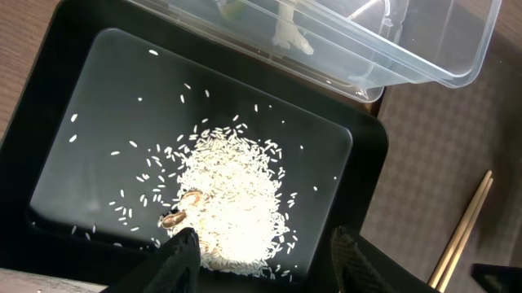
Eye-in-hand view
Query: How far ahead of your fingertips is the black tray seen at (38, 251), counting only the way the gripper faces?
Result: 6.1 cm.
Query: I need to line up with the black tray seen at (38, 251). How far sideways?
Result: Left by 15.6 cm.
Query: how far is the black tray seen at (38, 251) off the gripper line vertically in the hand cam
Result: Down by 7.4 cm.
